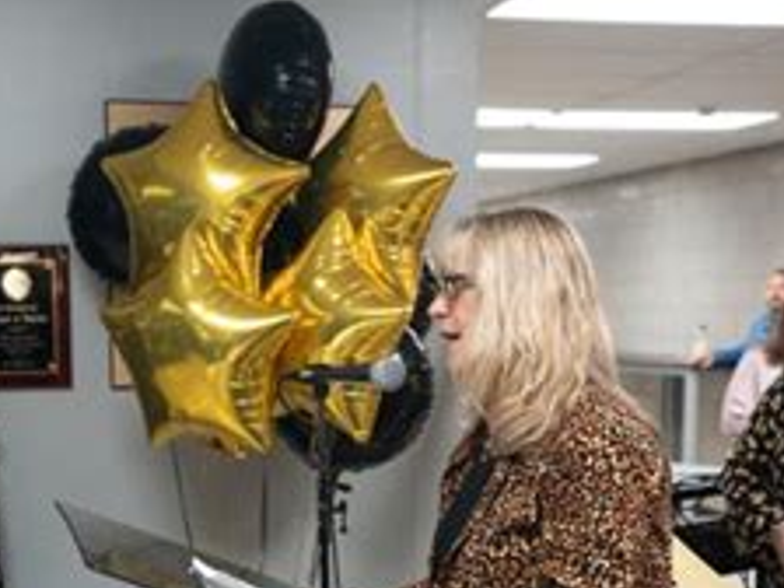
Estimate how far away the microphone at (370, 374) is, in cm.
196.7
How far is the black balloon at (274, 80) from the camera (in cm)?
214.5
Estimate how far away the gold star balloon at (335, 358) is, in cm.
206.8
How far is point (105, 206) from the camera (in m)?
2.43
